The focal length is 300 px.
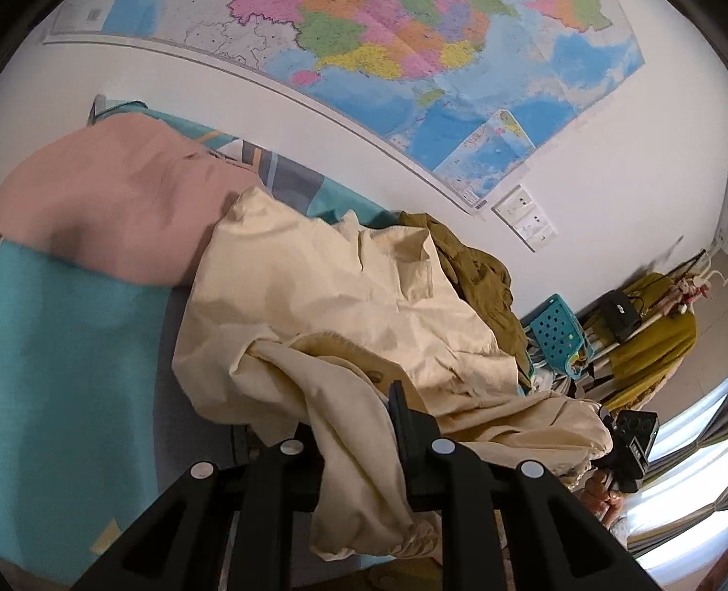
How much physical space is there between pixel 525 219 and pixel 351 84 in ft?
1.588

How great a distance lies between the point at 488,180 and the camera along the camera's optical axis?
0.510 meters

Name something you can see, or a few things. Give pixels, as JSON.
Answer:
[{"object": "clothes rack", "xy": [661, 314]}, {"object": "cream jacket", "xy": [326, 295]}]

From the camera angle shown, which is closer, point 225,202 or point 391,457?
point 391,457

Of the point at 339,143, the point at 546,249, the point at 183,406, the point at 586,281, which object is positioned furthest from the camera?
the point at 586,281

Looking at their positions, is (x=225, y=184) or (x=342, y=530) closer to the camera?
(x=342, y=530)

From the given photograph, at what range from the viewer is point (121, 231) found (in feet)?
0.632

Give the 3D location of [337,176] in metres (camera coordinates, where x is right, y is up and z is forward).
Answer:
(-0.044, 0.202, 0.468)

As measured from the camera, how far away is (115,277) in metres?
0.195

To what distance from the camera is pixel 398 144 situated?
1.432ft

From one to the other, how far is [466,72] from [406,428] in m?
0.486

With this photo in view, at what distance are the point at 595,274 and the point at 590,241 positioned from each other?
0.830 feet

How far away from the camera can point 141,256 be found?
20.6 cm

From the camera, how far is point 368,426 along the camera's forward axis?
8.4cm

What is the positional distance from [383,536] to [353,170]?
491 mm

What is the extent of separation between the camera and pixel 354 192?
1.631 ft

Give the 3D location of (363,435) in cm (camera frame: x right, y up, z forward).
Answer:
(0.0, -4.1, 8.0)

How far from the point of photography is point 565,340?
84.1cm
